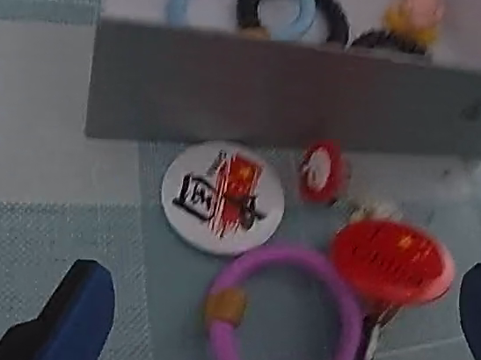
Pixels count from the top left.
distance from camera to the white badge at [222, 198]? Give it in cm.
I'd estimate 18.0 centimeters.
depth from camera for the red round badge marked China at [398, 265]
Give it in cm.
It's about 16.8 centimeters away.
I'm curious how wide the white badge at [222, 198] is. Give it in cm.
About 4.2 centimeters, judging by the image.
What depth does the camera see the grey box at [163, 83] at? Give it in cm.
I'd estimate 15.6 centimeters.
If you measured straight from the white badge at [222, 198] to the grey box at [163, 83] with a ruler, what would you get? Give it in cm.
approx 4.6 centimeters
